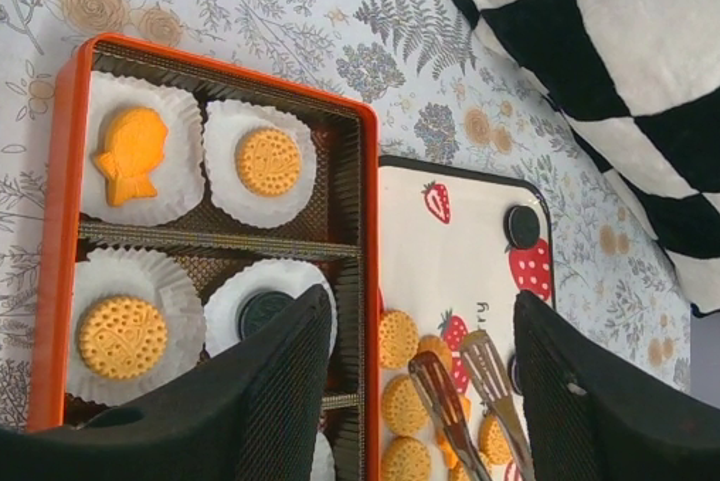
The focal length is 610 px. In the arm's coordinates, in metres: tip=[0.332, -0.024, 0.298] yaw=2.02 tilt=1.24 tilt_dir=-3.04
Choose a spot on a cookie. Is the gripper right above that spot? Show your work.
Cookie: at (122, 328)
Going straight down, the gripper lands at: (89, 327)
Error right in the picture ≈ 0.018 m
Error up in the picture ≈ 0.000 m
Picture right, in the arm's axes = (cos(yaw), sin(yaw)) = (cos(2.02), sin(2.02)) = (-0.434, 0.901)
Picture up, in the arm's axes = (-sin(yaw), cos(yaw)) = (-0.901, -0.434)
Move = error right · picture right + error up · picture up = 0.018 · (-0.434, 0.901) + 0.000 · (-0.901, -0.434) = (-0.008, 0.016) m
Target = tip + move = (0.332, -0.024) + (-0.008, 0.016) = (0.324, -0.008) m
Length of the move = √((-0.008)² + 0.016²) = 0.018 m
Lined up (within 0.02 m)? 0.018 < 0.02, so yes
